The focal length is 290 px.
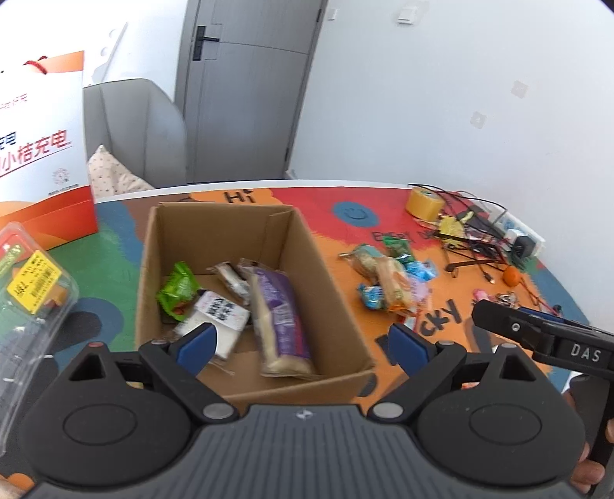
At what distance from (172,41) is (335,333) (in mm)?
1855

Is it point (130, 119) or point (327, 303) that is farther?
point (130, 119)

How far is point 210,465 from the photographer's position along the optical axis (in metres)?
0.040

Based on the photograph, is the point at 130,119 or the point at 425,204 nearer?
the point at 425,204

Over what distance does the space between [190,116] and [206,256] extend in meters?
1.705

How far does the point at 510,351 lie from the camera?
0.258 ft

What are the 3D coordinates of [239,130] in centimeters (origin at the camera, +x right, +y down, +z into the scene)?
(-46.9, -82.9, 185.5)

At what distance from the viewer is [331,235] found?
48.0 centimetres

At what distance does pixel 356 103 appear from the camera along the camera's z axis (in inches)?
54.57

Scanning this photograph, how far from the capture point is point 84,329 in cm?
23.8

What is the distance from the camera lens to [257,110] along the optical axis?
1806 mm

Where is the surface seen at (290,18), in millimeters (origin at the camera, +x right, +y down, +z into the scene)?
(-99, -1513, 1439)

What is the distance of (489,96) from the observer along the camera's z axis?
28.83 inches

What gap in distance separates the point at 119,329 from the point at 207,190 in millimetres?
329

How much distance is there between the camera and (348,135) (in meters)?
1.489

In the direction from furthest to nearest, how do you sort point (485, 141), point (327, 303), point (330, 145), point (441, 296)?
point (330, 145) → point (485, 141) → point (441, 296) → point (327, 303)

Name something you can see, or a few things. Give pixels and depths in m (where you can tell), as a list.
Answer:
- purple long packet [281,308]: 0.269 m
- clear plastic clamshell [31,292]
- open cardboard box [338,304]: 0.234 m
- white packet [225,320]: 0.256 m
- green packet [178,289]: 0.265 m
- orange-white paper bag [39,153]

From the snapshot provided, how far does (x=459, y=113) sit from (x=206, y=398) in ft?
3.695
